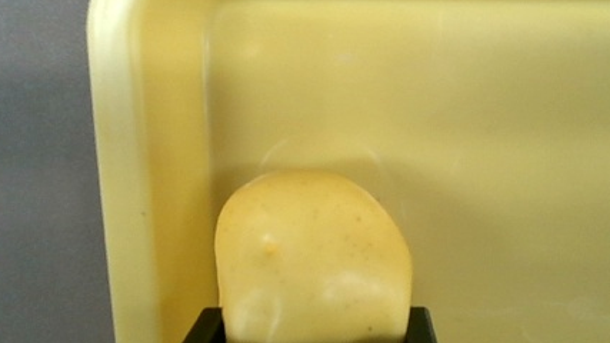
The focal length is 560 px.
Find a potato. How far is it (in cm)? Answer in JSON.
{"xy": [312, 256], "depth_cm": 12.8}
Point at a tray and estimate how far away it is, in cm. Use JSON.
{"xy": [556, 77], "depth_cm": 17.4}
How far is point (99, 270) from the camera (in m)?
0.197
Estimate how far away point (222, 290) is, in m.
0.139
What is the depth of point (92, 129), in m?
0.188
